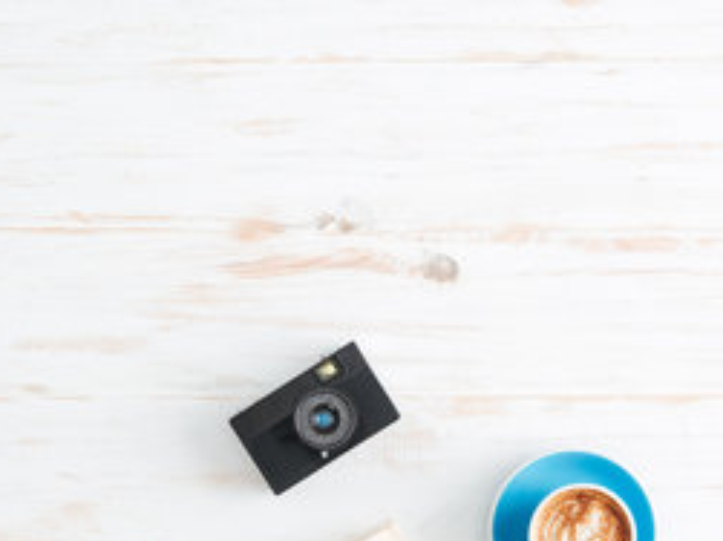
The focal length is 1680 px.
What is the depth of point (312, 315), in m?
1.454
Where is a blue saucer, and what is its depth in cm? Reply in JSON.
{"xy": [525, 507], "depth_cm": 142.1}
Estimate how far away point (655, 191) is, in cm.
145.5
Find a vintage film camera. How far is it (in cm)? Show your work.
Location: (315, 418)
Opposite edges: (254, 458), (375, 378)
Apparent size = sqrt((375 - 254)**2 + (458 - 378)**2) = 145 px
Real size ~ 12.3 cm
Depth = focal length * real size / apparent size = 1680 * 12.3 / 145 = 142.5 cm
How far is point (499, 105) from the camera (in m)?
1.455
